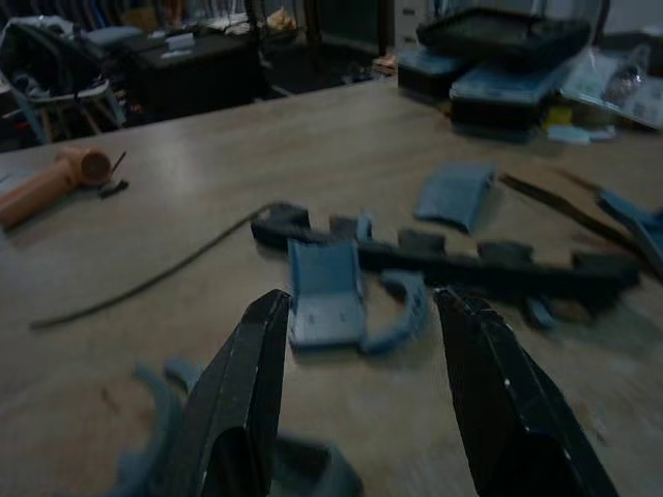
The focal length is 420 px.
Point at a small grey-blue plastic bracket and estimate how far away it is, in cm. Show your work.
Location: (452, 196)
Edge pixels: (425, 182), (482, 200)
Apparent size = sqrt((482 - 425)^2 + (200 - 182)^2) = 60 px
Actual size ≈ 4.8 cm
Distance from the camera = focal length * actual size / apparent size = 420 * 4.8 / 60 = 33.6 cm
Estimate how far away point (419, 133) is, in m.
0.47
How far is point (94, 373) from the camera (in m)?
0.24
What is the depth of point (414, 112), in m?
0.52
